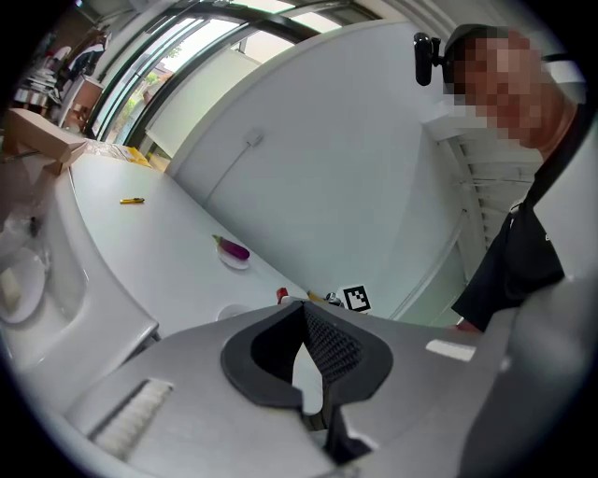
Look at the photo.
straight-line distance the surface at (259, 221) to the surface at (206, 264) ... 457 millimeters.
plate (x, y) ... (234, 311)
